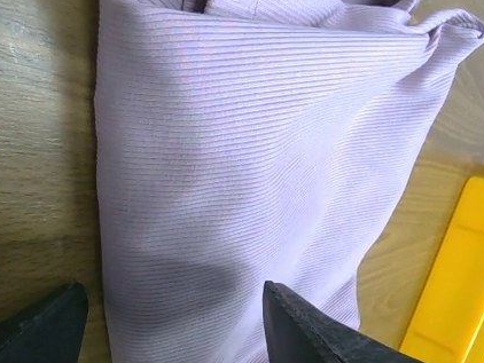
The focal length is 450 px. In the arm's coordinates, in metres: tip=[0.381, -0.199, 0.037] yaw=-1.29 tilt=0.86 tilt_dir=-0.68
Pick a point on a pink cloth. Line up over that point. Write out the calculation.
Pink cloth: pixel (272, 92)
Where the gripper would land: (172, 289)
Error right in the picture ≈ 0.026 m
Error up in the picture ≈ 0.062 m
Picture right, in the arm's axes = (cos(yaw), sin(yaw)) = (cos(-1.29), sin(-1.29)) = (0.277, -0.961)
Picture up, in the arm's axes = (-sin(yaw), cos(yaw)) = (0.961, 0.277)
Move = error right × picture right + error up × picture up = 0.026 × (0.277, -0.961) + 0.062 × (0.961, 0.277) = (0.067, -0.008) m
Target = tip + move = (0.381, -0.199) + (0.067, -0.008) = (0.448, -0.207) m
Length of the move = √(0.067² + (-0.008)²) = 0.067 m
Already lined up (within 0.02 m)? 0.067 ≥ 0.02, so no
